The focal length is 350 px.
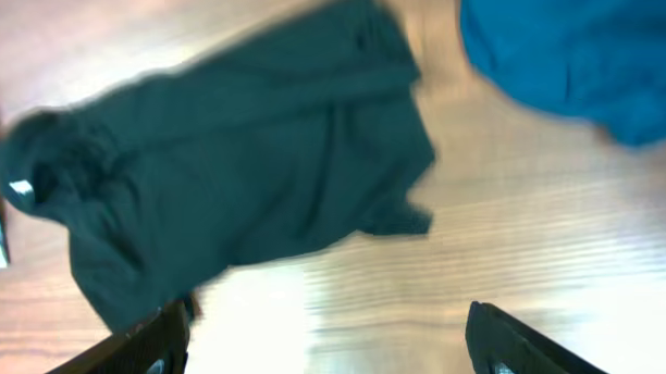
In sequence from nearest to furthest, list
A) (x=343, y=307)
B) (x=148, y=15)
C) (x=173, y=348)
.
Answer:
(x=173, y=348)
(x=343, y=307)
(x=148, y=15)

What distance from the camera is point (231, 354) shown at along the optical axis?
466 millimetres

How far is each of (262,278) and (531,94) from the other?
0.368 meters

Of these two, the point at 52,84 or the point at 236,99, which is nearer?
the point at 236,99

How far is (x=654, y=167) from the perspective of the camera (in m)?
0.338

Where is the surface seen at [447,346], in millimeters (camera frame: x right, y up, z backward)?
(130, -181, -396)

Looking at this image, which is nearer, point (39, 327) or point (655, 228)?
point (655, 228)

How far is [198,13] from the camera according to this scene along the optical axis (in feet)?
1.477

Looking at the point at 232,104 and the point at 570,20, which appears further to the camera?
the point at 232,104

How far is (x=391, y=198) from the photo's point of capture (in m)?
0.402

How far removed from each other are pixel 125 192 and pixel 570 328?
56.9 cm

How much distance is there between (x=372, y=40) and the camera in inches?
15.47

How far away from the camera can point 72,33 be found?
0.502 m

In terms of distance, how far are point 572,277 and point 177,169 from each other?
0.483m

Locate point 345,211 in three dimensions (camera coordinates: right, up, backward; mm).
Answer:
(15, -29, -415)

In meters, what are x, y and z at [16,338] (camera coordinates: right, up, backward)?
(-0.506, -0.243, -0.564)

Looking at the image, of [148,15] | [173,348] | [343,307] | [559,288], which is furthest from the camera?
[148,15]

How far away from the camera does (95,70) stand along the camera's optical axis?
496 mm

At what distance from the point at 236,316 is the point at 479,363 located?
0.427 m

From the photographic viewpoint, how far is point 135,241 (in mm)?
488

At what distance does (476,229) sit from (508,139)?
102 millimetres

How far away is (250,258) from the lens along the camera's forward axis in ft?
1.462

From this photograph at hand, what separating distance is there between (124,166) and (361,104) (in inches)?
13.37
